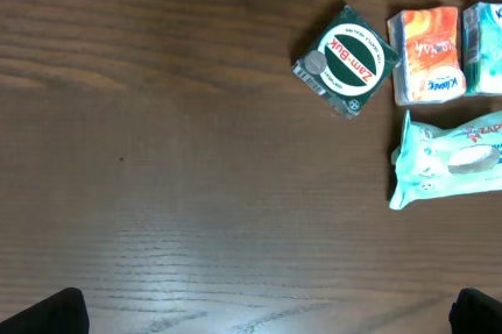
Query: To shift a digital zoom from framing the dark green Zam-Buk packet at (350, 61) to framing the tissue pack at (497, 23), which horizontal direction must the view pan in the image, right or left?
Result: right
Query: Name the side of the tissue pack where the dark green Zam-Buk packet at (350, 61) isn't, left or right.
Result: right
